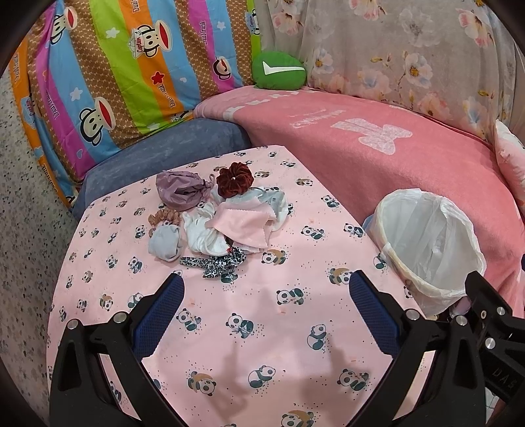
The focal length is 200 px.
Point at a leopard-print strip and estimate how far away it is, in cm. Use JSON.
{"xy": [213, 263], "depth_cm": 26.1}
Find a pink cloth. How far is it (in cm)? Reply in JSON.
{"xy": [243, 223], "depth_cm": 27.5}
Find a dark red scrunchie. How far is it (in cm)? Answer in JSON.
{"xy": [235, 181], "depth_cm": 32.7}
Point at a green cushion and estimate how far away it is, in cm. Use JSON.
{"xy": [279, 71], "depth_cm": 102.0}
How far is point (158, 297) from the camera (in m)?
0.079
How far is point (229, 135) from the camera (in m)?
0.773
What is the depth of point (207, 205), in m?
0.364
